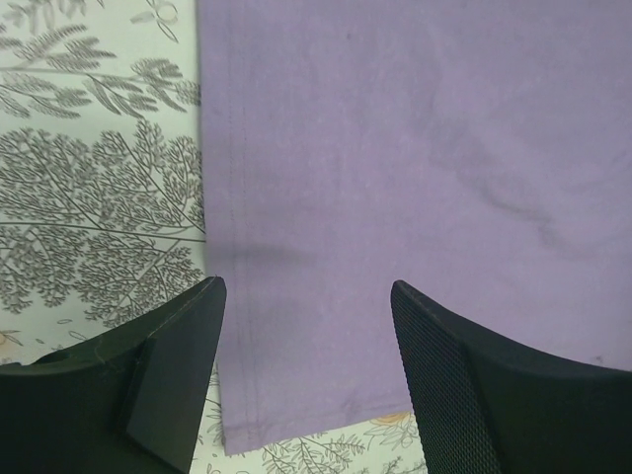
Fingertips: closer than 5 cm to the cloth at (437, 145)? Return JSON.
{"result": false}

